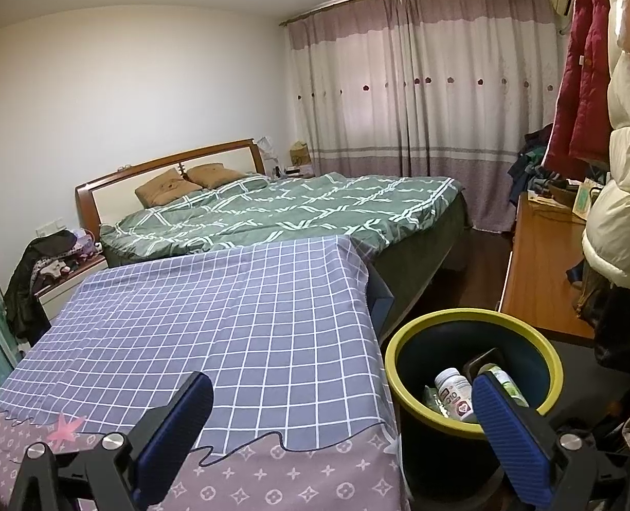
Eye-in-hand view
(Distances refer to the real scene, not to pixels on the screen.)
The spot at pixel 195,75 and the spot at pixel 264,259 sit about 2.91 metres from each other.
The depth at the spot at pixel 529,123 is 2.18 metres.
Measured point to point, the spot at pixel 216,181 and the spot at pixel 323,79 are 1.72 metres apart.
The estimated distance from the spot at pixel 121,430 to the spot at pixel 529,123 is 3.18 metres.
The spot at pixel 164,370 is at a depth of 0.33 metres.
